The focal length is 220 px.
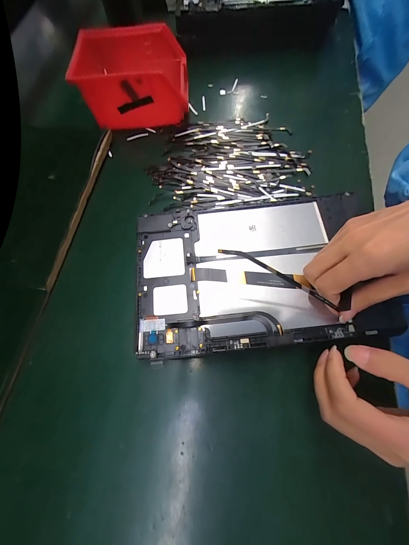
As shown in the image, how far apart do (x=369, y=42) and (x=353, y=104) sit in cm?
39.3

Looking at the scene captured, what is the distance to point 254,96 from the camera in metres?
0.346

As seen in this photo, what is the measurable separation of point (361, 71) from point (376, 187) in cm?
109.5

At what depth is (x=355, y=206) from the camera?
0.792ft

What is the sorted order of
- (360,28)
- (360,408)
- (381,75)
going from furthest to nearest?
(381,75) → (360,28) → (360,408)

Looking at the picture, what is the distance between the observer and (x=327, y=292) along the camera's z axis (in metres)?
0.179

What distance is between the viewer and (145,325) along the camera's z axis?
0.205 metres

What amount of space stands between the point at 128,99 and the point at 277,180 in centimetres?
22.4

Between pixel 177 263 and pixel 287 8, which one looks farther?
pixel 287 8

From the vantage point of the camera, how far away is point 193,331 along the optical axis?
20.2 cm

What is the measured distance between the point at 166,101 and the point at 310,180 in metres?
0.214

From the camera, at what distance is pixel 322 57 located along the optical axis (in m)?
0.417

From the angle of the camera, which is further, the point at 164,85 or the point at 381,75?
the point at 381,75

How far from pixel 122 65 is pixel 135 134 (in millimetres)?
107

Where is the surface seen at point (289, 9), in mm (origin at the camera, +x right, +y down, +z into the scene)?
(129, -399, 340)

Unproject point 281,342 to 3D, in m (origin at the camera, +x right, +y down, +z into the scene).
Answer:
(0.067, 0.061, 0.195)

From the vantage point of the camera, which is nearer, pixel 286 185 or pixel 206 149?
pixel 286 185

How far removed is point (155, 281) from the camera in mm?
222

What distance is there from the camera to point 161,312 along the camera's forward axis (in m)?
0.211

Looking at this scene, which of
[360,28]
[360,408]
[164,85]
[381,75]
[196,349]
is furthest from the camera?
[381,75]

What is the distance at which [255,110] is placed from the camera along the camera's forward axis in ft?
1.098

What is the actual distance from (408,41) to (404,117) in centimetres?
89.5

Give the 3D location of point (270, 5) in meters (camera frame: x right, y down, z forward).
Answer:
(0.103, -0.414, 0.348)
